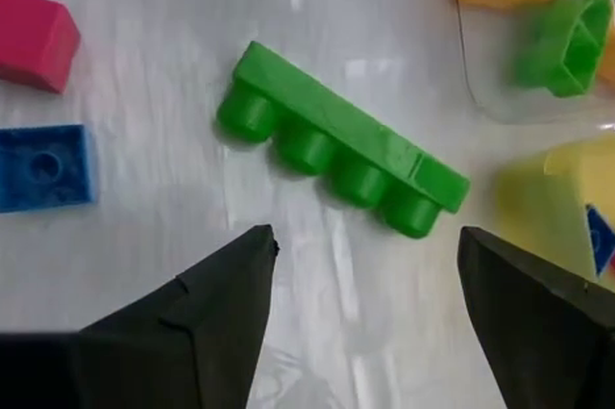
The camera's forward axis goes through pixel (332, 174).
Q1. the fingertips are the origin. camera axes are x right, y down, z forward. where is the long green studded bar, in cm?
A1. -0.6, -3.3, 8.8

